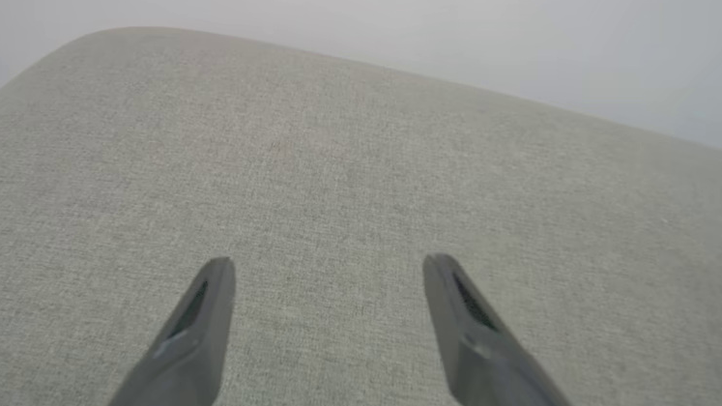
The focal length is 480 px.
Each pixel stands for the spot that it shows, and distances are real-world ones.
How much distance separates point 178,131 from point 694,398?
12.15 inches

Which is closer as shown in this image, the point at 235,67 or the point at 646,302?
the point at 646,302

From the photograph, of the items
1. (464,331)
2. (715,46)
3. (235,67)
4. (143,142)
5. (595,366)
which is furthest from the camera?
(715,46)

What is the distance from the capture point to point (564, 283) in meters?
0.250

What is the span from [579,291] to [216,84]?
0.919ft

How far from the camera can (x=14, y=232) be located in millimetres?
216

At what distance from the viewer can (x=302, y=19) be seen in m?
0.584

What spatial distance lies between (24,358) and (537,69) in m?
0.603

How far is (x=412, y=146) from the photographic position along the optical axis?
12.73 inches

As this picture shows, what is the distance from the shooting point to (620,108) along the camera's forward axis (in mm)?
633

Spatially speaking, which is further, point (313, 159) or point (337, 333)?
point (313, 159)

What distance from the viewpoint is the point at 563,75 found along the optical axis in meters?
0.610

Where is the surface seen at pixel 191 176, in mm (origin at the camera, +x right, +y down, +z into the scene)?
(-97, -15, 263)

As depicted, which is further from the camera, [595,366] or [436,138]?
[436,138]

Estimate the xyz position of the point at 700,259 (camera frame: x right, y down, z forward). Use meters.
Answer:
(0.200, 0.033, 0.289)

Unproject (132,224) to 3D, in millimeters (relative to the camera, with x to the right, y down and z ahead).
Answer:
(-115, 11, 230)

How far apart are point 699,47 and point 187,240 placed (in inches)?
25.07

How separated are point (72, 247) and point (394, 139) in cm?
20.4

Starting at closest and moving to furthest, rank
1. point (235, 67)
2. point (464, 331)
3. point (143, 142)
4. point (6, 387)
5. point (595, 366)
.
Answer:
point (464, 331)
point (6, 387)
point (595, 366)
point (143, 142)
point (235, 67)

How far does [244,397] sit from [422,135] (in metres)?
0.218

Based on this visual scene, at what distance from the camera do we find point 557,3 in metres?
0.556

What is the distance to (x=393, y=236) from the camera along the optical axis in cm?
25.3

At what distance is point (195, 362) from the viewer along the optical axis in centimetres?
7.7
